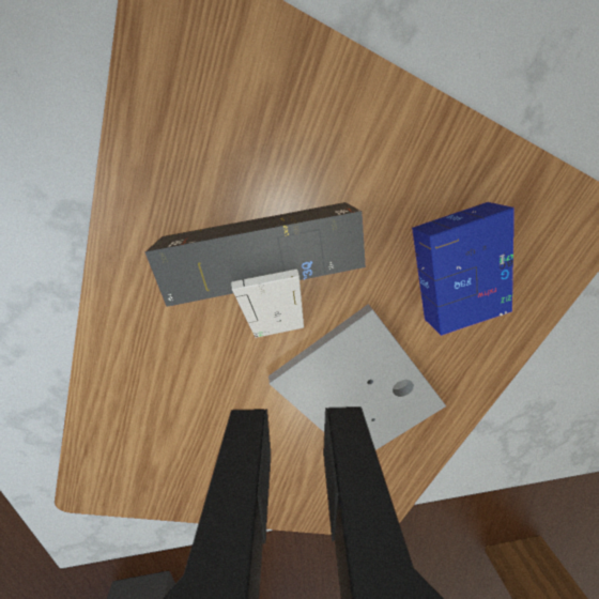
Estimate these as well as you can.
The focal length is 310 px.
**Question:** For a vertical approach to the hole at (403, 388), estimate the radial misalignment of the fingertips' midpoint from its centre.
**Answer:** 0.17 m

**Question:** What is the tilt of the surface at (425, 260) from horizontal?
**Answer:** 90°

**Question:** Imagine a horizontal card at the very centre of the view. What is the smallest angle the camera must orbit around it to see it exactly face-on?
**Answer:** 27°

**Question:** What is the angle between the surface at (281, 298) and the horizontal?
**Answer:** 36°

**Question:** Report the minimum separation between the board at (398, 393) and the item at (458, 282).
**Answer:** 0.03 m

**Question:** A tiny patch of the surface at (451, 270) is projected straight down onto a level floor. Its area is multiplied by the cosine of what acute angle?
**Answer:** 0°

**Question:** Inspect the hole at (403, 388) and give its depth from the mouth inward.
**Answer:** 0.01 m

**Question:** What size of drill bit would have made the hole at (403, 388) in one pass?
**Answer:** 0.02 m

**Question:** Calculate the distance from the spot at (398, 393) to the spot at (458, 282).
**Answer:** 0.13 m

